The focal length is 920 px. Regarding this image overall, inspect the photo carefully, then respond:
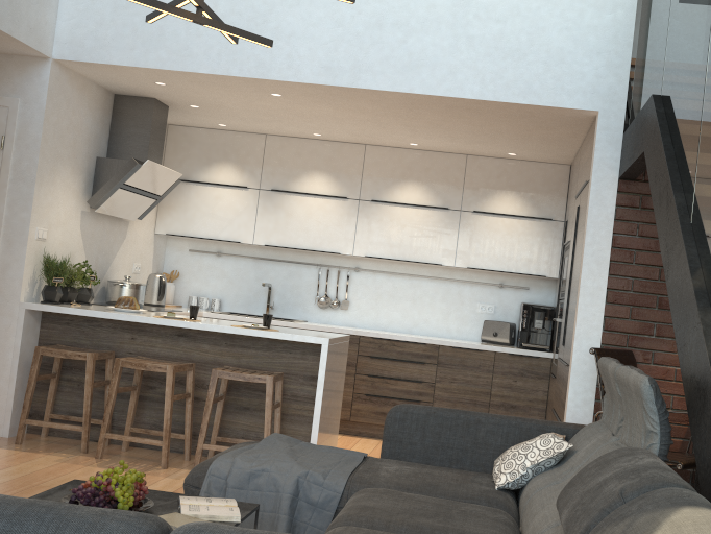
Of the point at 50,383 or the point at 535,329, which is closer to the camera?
the point at 50,383

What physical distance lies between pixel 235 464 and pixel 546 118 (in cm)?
326

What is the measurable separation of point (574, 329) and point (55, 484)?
3004mm

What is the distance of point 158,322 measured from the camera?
19.1 ft

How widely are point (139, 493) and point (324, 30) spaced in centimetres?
349

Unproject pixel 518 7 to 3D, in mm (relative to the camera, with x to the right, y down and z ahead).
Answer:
(995, -1582, 5582)

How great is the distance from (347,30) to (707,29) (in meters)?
2.74

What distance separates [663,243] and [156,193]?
4.62m

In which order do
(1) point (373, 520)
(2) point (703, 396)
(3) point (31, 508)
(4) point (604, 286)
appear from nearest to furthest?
(3) point (31, 508) → (2) point (703, 396) → (1) point (373, 520) → (4) point (604, 286)

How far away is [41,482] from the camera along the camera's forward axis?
486 centimetres

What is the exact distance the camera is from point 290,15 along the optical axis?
5.80 meters

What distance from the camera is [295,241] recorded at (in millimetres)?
7860

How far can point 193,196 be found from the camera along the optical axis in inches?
315

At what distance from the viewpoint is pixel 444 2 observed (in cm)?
566

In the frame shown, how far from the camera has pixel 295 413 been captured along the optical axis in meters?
5.90

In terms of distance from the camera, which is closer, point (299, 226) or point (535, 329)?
point (535, 329)

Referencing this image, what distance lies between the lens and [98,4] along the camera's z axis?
19.7ft

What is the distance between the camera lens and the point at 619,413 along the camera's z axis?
360 centimetres

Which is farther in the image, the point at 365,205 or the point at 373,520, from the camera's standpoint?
the point at 365,205

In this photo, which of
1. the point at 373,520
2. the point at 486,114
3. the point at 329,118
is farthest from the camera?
the point at 329,118

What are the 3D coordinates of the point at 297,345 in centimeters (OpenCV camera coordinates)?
(-36, 50, 592)

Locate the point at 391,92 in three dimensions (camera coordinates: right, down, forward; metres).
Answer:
(0.22, -1.08, 5.71)

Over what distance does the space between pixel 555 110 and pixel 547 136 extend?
0.86 meters
